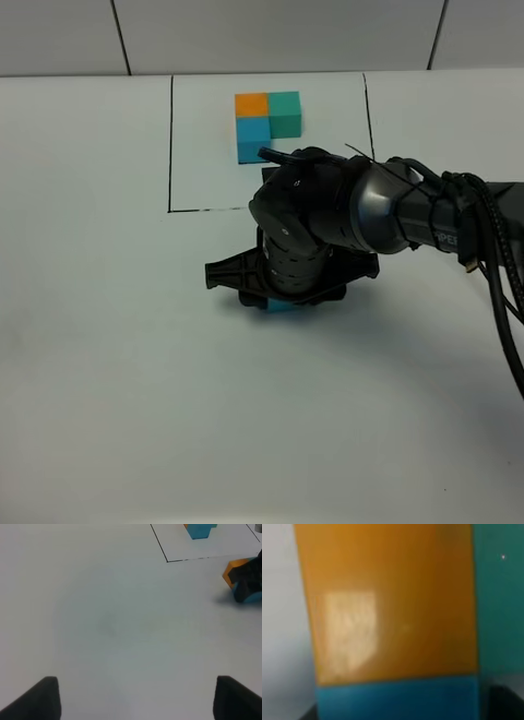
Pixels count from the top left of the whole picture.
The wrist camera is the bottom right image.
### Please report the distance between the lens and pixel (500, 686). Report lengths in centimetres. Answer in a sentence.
Pixel (500, 686) lies at roughly 12.1 cm from the camera.

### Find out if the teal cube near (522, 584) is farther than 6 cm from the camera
Yes.

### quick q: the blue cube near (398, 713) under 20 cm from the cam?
Yes.

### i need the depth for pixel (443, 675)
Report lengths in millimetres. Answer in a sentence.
The z-distance from the camera to pixel (443, 675) is 90 mm.

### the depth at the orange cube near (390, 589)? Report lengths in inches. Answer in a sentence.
The estimated depth of the orange cube near (390, 589) from the camera is 3.4 in.

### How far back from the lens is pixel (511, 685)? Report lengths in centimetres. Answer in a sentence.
Seen from the camera, pixel (511, 685) lies at a depth of 12.2 cm.

